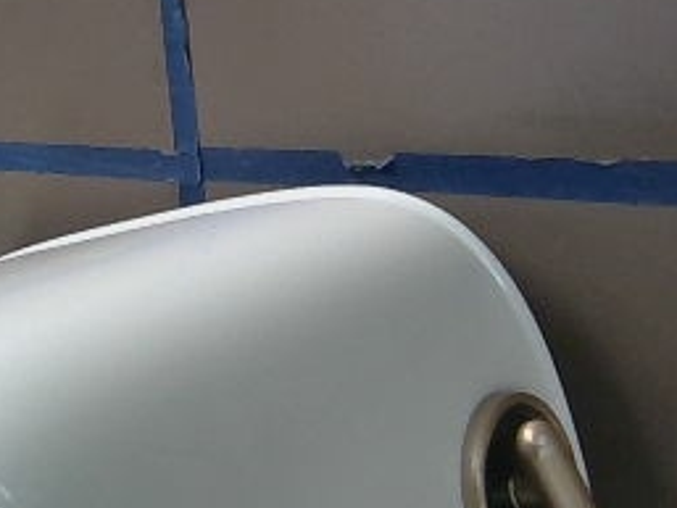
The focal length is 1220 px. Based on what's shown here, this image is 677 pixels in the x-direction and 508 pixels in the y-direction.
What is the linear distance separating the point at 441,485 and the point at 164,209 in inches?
5.88

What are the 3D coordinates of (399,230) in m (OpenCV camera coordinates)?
(0.013, -0.005, 0.275)

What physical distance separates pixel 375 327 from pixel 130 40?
14.9cm

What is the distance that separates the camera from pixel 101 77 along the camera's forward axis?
1.195 feet

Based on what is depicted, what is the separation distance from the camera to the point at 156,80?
35.1cm

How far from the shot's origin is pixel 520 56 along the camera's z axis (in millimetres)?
282

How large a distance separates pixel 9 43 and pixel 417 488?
222 millimetres

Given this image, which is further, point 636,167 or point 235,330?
point 636,167

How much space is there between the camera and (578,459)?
274 millimetres

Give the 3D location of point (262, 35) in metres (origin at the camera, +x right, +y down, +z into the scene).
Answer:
(-0.020, -0.059, 0.324)

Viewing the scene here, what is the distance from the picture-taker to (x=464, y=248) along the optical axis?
0.278 metres

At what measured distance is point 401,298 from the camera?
25.6cm

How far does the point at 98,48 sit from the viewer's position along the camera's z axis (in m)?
0.362

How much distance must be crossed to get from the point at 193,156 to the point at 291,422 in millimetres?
144

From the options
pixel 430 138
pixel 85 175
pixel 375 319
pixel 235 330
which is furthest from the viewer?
pixel 85 175

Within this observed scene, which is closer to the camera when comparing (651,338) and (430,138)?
(651,338)

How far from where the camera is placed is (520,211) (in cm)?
29.2

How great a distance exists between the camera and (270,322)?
23.2cm

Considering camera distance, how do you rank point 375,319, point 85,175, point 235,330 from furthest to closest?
point 85,175
point 375,319
point 235,330

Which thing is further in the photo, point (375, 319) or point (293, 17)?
point (293, 17)

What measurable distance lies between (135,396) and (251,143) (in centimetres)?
14.3

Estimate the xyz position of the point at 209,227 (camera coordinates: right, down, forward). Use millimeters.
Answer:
(-29, -6, 276)

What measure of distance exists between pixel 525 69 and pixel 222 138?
0.317ft
